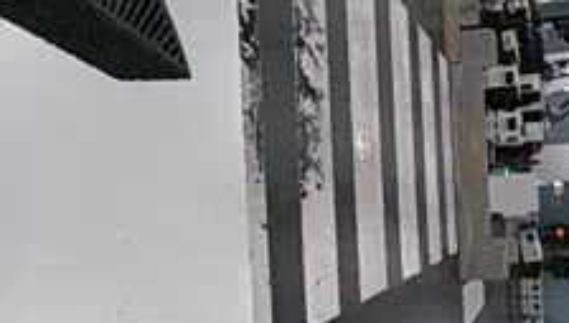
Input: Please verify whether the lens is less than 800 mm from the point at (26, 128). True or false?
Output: True
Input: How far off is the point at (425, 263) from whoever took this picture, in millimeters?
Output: Approximately 4707 mm.
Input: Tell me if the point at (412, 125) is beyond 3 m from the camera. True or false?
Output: True
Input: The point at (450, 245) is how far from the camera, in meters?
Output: I'd say 5.819 m.
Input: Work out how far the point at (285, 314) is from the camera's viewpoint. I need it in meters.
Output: Roughly 2.378 m from the viewpoint.
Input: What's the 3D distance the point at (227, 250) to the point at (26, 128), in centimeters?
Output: I get 28.0 cm.
